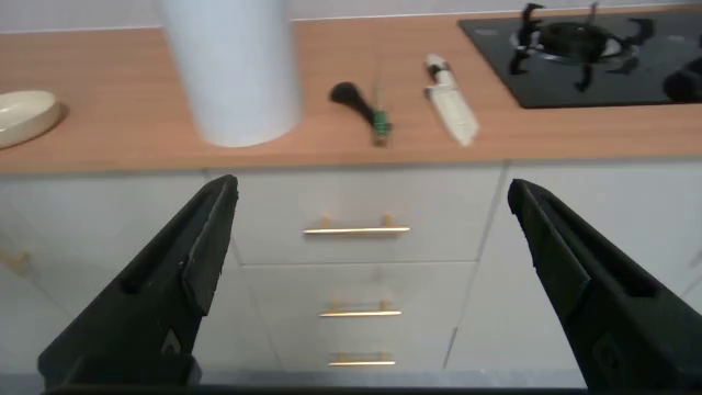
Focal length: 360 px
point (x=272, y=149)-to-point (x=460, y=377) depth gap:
0.455m
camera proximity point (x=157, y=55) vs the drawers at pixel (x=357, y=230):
the drawers at pixel (x=357, y=230)
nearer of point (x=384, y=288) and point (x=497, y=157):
point (x=497, y=157)
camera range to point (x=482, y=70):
0.580m
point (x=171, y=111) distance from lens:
0.502m
